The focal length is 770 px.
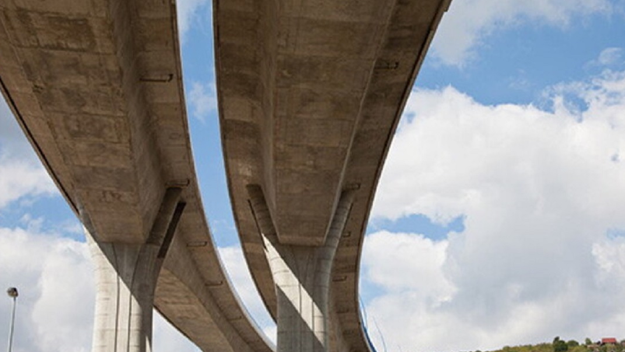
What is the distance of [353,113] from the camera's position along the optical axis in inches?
712

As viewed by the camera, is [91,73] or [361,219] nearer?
[91,73]

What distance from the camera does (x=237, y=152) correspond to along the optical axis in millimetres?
24369

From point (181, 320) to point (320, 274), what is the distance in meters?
20.1

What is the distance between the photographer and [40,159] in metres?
22.0

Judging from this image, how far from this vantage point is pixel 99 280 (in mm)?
24802

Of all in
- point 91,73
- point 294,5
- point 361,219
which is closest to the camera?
point 294,5

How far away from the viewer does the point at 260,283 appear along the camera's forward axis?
128ft

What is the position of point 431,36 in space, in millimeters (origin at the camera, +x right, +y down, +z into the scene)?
(2716, -3174, 17581)

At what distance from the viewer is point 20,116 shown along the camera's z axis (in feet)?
64.3

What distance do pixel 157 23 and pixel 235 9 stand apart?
1.78 meters

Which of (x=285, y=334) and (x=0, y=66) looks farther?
(x=285, y=334)

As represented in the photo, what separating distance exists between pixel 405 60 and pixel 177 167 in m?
9.11

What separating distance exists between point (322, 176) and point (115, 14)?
7.58 metres

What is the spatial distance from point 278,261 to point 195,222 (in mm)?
5941

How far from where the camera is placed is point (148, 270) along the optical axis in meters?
25.2

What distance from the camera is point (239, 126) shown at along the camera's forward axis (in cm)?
2259

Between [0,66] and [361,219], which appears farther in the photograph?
[361,219]

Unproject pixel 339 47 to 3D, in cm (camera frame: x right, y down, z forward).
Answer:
(55, -261, 1575)

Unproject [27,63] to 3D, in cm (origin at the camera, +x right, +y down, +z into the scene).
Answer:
(-609, -240, 1655)

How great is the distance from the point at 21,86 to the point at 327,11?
806 centimetres

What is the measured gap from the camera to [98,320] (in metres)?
24.7

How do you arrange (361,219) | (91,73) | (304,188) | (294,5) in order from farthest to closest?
(361,219), (304,188), (91,73), (294,5)
